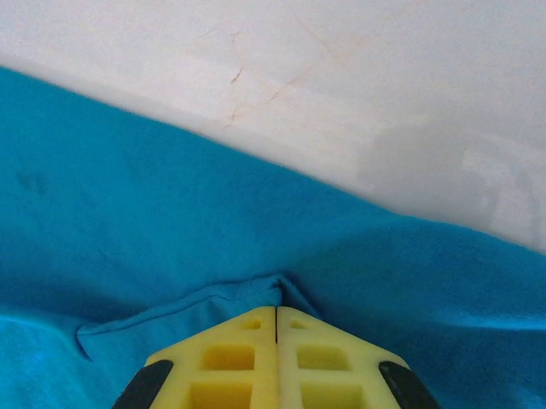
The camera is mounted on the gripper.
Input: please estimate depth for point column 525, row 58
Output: 8.4 centimetres.
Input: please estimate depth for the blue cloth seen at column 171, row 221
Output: 12.4 centimetres.
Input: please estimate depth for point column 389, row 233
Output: 9.6 centimetres.
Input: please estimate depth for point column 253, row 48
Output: 10.8 centimetres.
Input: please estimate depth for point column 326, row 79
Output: 10.1 centimetres.
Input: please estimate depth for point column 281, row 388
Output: 5.6 centimetres.
